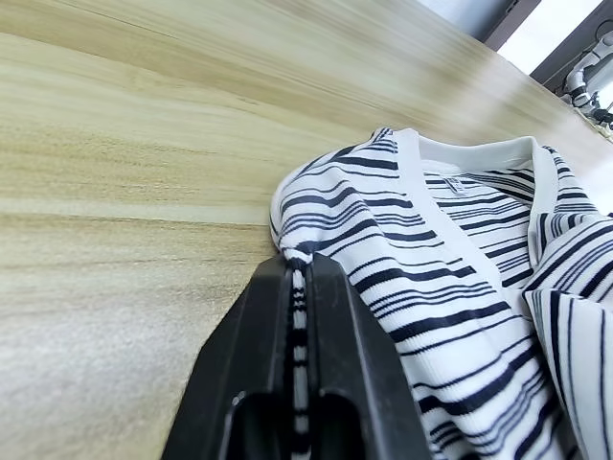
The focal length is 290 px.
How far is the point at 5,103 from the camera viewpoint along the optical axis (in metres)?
0.09

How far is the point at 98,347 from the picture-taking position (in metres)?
0.07

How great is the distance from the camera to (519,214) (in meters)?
0.18

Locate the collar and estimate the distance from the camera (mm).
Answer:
[474, 154], 189 mm

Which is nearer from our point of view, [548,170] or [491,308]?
[491,308]

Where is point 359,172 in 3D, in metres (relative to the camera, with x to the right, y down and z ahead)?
(0.021, -0.031, 0.122)

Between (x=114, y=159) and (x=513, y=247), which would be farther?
(x=513, y=247)

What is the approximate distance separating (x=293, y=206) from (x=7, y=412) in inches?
3.39

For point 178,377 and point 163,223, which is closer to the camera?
point 178,377

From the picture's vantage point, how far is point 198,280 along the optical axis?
3.56 inches

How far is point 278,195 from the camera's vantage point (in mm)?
115

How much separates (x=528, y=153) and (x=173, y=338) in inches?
9.15

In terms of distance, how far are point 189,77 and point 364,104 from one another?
131 millimetres

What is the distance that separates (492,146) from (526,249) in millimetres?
74

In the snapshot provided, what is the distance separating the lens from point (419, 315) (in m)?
0.08

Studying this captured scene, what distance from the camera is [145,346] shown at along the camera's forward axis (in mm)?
75

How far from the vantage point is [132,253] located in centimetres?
8.6

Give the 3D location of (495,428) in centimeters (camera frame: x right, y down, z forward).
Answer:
(4.6, 4.5, 7.1)
